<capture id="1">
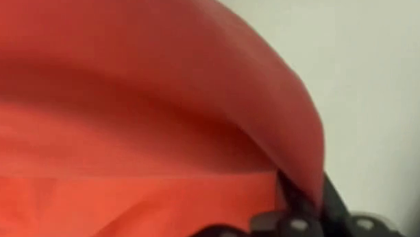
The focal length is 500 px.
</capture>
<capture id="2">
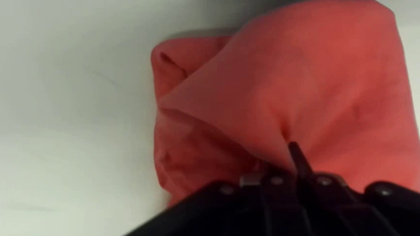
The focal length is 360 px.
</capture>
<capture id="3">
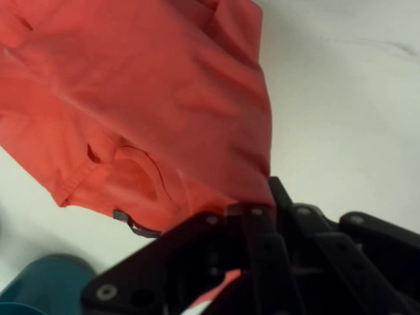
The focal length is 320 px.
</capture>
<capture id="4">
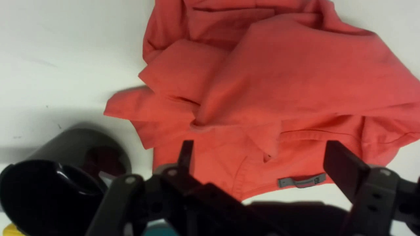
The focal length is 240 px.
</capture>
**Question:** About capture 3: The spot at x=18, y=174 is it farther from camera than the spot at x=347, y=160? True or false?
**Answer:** true

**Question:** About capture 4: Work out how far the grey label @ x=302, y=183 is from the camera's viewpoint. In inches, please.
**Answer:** 13.2 inches

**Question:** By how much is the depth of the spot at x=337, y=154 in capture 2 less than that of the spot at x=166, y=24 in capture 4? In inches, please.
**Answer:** 2.6 inches

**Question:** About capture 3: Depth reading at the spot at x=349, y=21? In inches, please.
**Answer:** 10.2 inches

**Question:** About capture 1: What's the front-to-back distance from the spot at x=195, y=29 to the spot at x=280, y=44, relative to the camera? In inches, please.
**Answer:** 5.7 inches

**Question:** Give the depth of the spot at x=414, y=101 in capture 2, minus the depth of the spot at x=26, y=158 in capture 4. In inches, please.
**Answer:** 1.8 inches

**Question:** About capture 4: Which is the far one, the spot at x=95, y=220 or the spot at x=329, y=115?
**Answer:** the spot at x=329, y=115

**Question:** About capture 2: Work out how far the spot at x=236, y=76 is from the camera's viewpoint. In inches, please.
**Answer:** 6.5 inches

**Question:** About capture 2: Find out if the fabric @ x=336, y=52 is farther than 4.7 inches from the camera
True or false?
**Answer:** true

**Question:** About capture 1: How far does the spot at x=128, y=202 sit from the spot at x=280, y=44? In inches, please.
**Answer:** 4.9 inches

